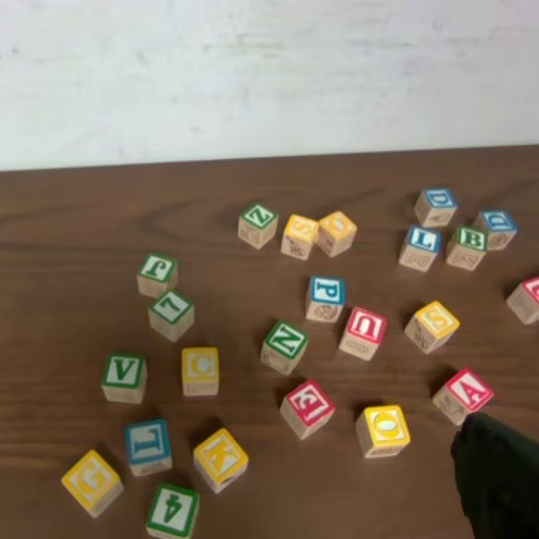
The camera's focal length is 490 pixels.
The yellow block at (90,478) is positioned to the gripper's left.
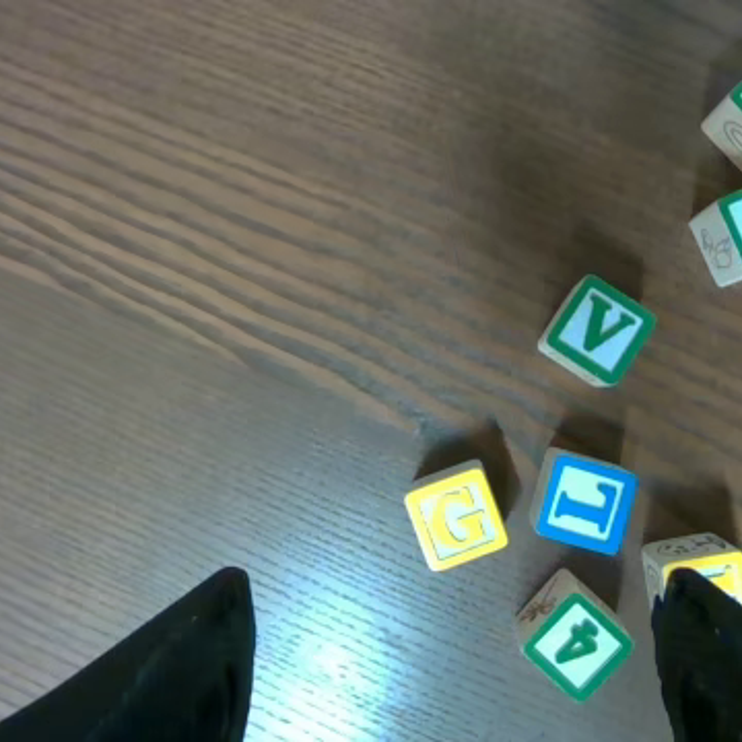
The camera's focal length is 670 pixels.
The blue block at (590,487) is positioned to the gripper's right.
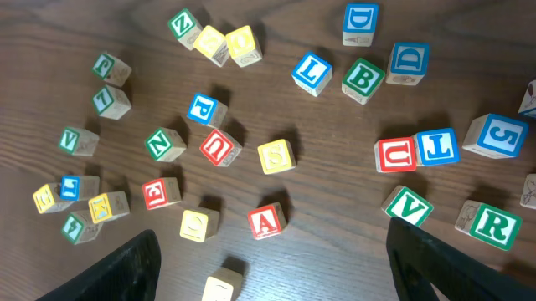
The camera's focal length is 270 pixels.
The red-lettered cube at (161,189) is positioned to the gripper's left.
